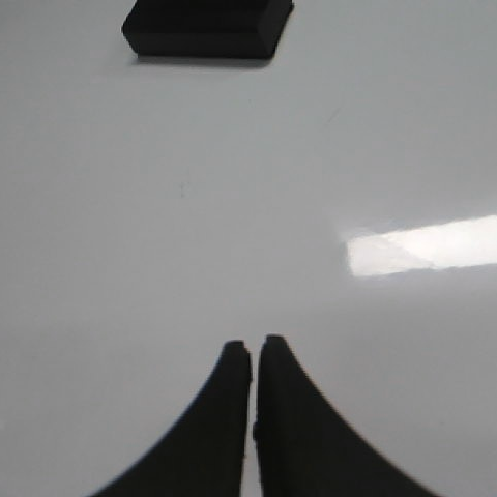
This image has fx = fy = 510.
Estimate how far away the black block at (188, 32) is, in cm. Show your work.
Actual size ≈ 13.4 cm
Edges: (121, 32), (283, 32)
Size in pixels = 283 - 121 = 162 px
Distance from the camera = focal length * actual size / size in pixels = 510 * 13.4 / 162 = 42.2 cm
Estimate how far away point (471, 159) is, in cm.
28.7
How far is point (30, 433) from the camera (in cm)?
30.2
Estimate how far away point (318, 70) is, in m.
0.361
